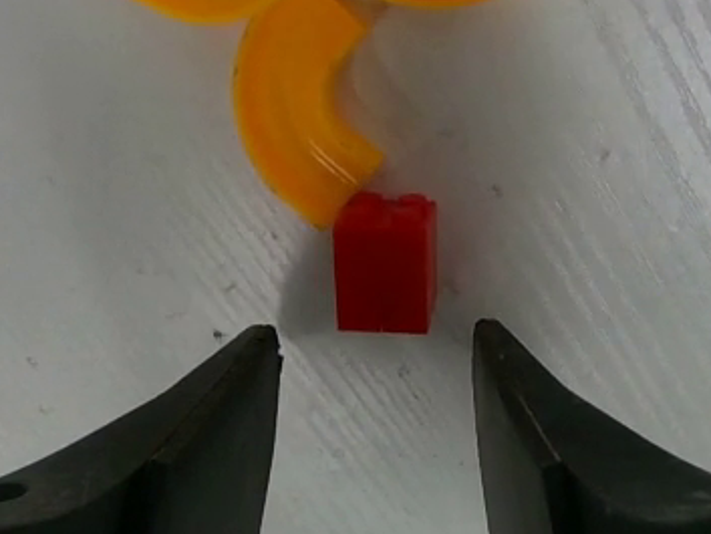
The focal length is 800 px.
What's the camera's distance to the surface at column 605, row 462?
3.2 in
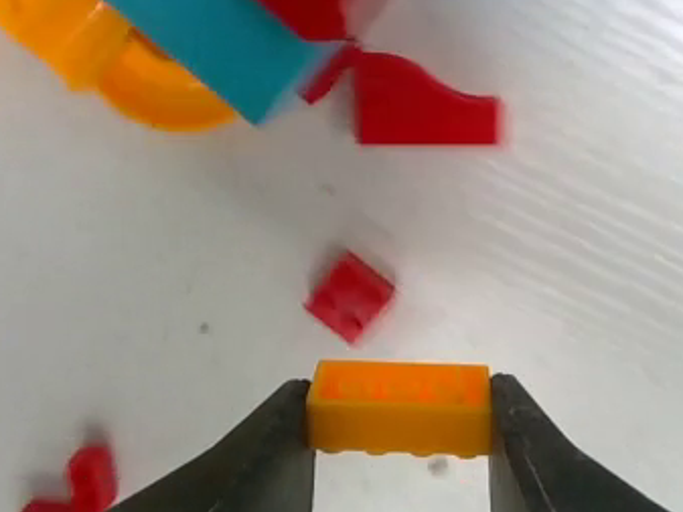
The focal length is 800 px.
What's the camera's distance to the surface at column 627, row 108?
7.0 in
